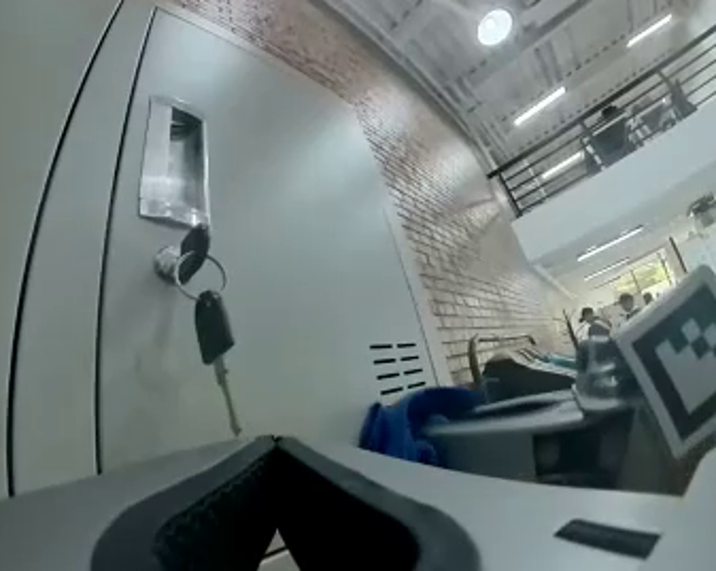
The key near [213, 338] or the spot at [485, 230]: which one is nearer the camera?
key near [213, 338]
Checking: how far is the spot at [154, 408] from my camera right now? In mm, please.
107
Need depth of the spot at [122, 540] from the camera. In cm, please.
4.0
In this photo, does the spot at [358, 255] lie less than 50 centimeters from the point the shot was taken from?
yep
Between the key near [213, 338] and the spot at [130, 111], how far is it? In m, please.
0.157
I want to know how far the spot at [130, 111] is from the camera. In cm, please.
14.6
